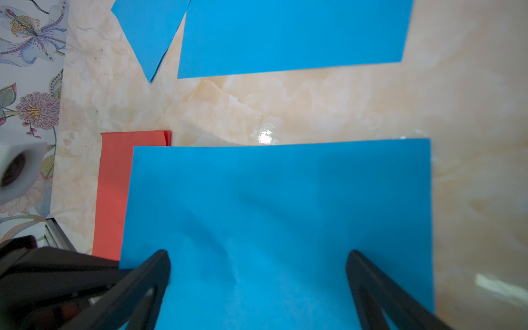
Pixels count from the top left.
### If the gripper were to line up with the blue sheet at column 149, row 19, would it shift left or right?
left

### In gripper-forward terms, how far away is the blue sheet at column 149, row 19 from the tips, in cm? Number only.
22.0

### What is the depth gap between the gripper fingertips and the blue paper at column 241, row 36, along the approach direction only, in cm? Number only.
11.0

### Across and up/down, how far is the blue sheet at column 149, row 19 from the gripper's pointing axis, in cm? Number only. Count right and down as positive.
[-14.1, -13.2]

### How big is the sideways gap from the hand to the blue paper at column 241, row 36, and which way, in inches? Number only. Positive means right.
-0.6

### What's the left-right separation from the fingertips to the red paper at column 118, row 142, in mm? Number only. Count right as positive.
-202

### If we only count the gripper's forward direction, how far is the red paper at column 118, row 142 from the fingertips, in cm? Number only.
18.1

